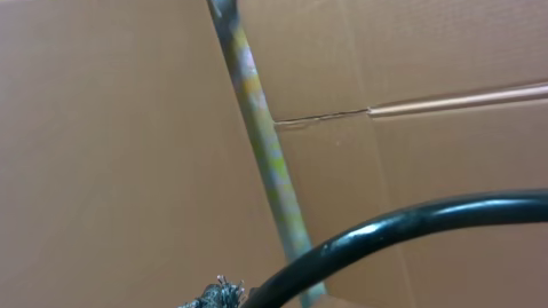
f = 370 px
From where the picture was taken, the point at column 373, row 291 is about 78.7 centimeters away.
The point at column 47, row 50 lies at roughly 45.1 centimeters from the camera.
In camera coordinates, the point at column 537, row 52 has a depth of 46.8 centimeters.
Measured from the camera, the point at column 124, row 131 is 53.4 centimeters away.
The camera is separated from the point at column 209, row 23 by 66.6 centimeters.
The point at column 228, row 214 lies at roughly 69.0 centimeters from the camera.
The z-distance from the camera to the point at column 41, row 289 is 44.7 centimeters.
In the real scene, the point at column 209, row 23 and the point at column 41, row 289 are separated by 49.7 centimeters, point to point.
